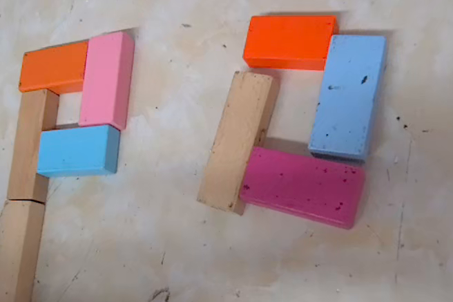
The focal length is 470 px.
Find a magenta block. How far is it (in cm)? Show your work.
Location: (294, 184)
Edges: (245, 171), (359, 199)
Size in pixels = √((359 - 245)² + (199 - 171)²) = 117 px
True size ≈ 6.1 cm
Distance = focal length · true size / size in pixels = 470 · 6.1 / 117 = 24.5 cm
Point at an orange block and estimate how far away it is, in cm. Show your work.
Location: (284, 40)
Edges: (246, 39), (329, 43)
Size in pixels = √((329 - 246)² + (43 - 39)²) = 83 px
True size ≈ 4.8 cm
Distance = focal length · true size / size in pixels = 470 · 4.8 / 83 = 27.2 cm
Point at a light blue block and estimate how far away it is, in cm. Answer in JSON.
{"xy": [77, 152], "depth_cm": 30.9}
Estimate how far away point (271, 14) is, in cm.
28.7
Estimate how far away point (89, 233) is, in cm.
30.9
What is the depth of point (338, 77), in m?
0.246
